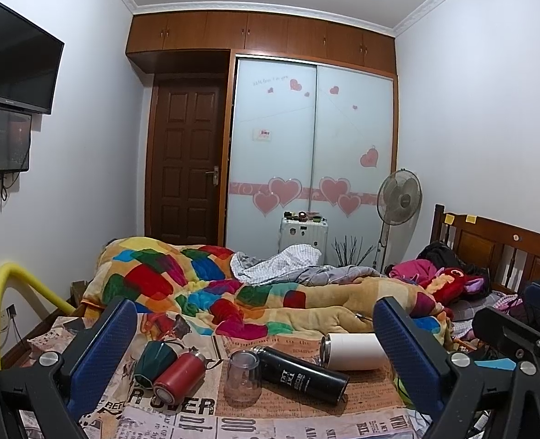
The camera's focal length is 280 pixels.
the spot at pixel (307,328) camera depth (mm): 883
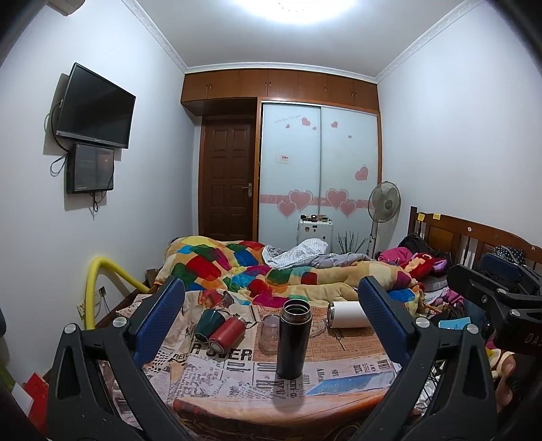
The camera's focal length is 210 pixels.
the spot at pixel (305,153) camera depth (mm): 2373
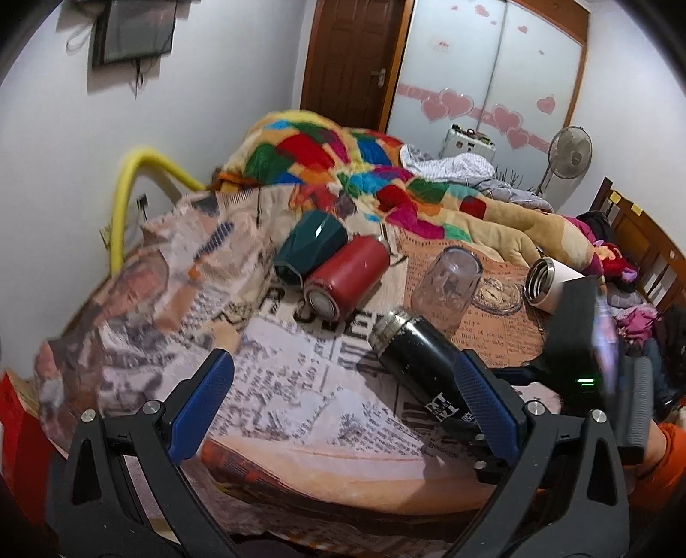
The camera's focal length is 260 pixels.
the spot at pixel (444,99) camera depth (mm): 1625
